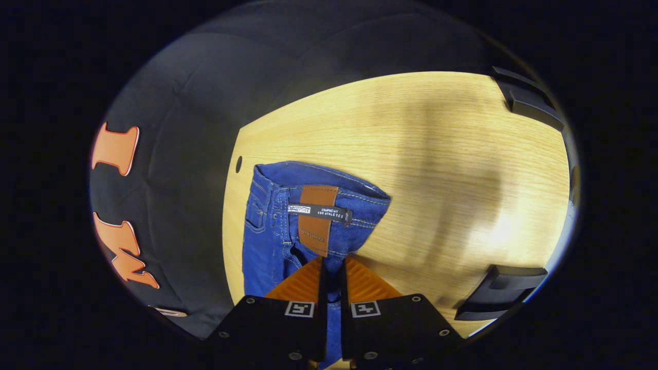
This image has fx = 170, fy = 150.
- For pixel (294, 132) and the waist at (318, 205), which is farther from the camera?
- pixel (294, 132)
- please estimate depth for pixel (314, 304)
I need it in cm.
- 6.3 cm
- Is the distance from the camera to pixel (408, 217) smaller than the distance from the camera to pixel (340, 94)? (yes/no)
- yes
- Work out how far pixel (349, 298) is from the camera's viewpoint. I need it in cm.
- 7.4 cm
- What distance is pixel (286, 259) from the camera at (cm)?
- 17.1 cm
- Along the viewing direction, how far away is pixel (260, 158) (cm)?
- 32.1 cm
